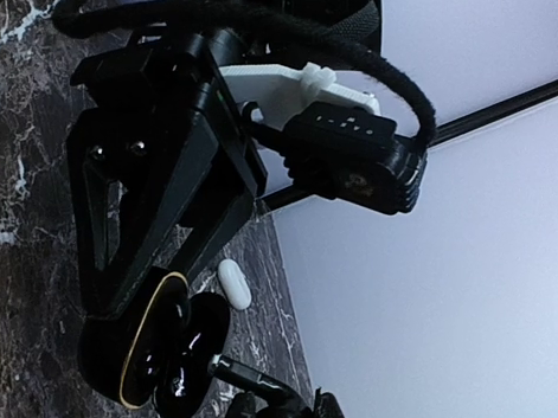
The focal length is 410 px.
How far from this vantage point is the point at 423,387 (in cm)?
64.8

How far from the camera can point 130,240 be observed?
136 mm

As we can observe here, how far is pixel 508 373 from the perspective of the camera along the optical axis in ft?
1.972

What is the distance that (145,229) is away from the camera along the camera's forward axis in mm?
136

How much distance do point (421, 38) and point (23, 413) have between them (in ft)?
2.652

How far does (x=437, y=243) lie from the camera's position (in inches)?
30.97

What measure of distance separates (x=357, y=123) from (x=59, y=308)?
206 millimetres

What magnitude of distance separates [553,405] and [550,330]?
139 mm

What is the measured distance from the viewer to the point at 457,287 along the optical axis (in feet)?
2.374

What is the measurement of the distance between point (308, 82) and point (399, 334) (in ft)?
2.190

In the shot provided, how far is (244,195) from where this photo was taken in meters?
0.186

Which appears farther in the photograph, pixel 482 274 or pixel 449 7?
pixel 482 274

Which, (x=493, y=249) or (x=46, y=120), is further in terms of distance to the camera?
(x=493, y=249)

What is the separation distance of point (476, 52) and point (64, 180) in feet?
2.684

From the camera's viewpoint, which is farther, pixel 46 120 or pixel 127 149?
pixel 46 120

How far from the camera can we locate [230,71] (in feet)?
0.539

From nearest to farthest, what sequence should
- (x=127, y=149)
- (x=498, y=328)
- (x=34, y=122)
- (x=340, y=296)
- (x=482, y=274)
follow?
(x=127, y=149)
(x=34, y=122)
(x=498, y=328)
(x=482, y=274)
(x=340, y=296)

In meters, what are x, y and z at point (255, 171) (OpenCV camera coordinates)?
(-0.012, -0.019, 0.208)

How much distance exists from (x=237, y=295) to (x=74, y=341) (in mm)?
280

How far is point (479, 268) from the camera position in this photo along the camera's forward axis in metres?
0.725

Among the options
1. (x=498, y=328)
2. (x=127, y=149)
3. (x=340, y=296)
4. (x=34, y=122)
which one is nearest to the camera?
(x=127, y=149)

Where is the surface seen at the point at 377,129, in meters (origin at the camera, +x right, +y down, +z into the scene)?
(0.035, -0.028, 0.140)

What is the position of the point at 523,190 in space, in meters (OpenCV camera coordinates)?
(0.527, -0.040, 0.769)
